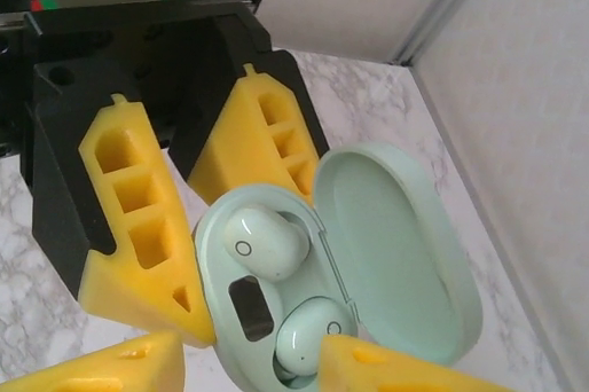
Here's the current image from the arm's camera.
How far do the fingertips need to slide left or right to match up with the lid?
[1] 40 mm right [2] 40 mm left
[1] 40 mm right
